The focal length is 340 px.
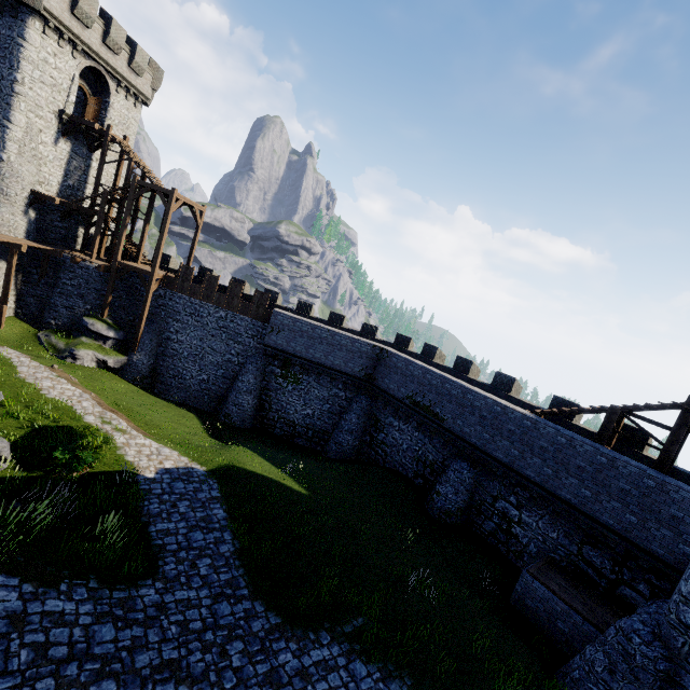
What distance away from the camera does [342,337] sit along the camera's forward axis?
23984 millimetres

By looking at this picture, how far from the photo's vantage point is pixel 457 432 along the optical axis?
18.5 meters

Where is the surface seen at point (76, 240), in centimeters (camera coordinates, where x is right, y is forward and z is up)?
(-2244, 2878, 868)

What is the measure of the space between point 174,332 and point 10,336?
9869 mm

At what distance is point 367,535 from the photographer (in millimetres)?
14523

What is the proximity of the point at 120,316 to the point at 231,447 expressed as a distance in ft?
48.4

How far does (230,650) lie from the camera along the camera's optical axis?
837cm

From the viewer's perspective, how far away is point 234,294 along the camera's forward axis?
2511cm

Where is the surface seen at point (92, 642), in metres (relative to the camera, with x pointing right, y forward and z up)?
(-5.30, 7.24, -6.23)

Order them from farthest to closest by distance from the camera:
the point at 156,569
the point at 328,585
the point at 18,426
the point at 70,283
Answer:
1. the point at 70,283
2. the point at 18,426
3. the point at 328,585
4. the point at 156,569

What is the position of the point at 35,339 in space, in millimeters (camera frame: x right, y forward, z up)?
(-21577, 24016, 413)

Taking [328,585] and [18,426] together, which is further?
[18,426]

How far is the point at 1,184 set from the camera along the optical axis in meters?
22.7

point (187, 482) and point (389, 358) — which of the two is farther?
point (389, 358)

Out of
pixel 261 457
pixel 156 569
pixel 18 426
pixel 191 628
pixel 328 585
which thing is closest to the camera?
pixel 191 628

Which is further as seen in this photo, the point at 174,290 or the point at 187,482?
the point at 174,290

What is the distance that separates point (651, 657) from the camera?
9453mm

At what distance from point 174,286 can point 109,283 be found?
14.5 feet

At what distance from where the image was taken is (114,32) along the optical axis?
25328mm

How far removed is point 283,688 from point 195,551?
4.60 metres

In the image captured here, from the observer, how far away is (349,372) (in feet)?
79.3

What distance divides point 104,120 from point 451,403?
34319 millimetres

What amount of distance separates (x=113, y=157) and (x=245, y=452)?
28.5 m
